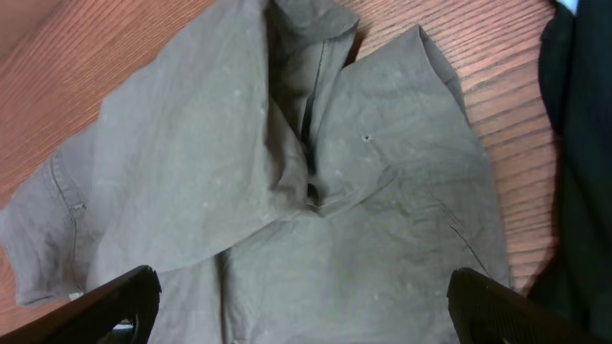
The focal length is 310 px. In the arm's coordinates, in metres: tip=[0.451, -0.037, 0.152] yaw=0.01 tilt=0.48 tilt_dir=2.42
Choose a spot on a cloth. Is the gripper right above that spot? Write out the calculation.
Cloth: pixel (287, 191)
Going straight down, the gripper lands at: (378, 194)
Gap right in the picture ≈ -0.050 m
Gap up in the picture ≈ 0.008 m
Picture right, in the arm's axes = (cos(yaw), sin(yaw)) = (cos(0.01), sin(0.01)) = (1.000, 0.010)
Picture up, in the arm's axes = (-sin(yaw), cos(yaw)) = (-0.010, 1.000)
Move = gap right × picture right + gap up × picture up = -0.050 × (1.000, 0.010) + 0.008 × (-0.010, 1.000) = (-0.050, 0.007) m
Target = tip + move = (0.451, -0.037) + (-0.050, 0.007) = (0.401, -0.030) m
Distance to move = √((-0.050)² + 0.007²) = 0.050 m
Lined up (within 0.02 m)? 0.050 ≥ 0.02, so no
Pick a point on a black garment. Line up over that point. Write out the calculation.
Black garment: pixel (579, 143)
Going straight down, the gripper lands at: (378, 194)
Gap right in the picture ≈ 0.113 m
Gap up in the picture ≈ 0.042 m
Picture right, in the arm's axes = (cos(yaw), sin(yaw)) = (cos(0.01), sin(0.01)) = (1.000, 0.010)
Picture up, in the arm's axes = (-sin(yaw), cos(yaw)) = (-0.010, 1.000)
Move = gap right × picture right + gap up × picture up = 0.113 × (1.000, 0.010) + 0.042 × (-0.010, 1.000) = (0.113, 0.043) m
Target = tip + move = (0.451, -0.037) + (0.113, 0.043) = (0.564, 0.006) m
Distance to move = √(0.113² + 0.043²) = 0.121 m
Lined up already (within 0.02 m)? 0.121 ≥ 0.02, so no
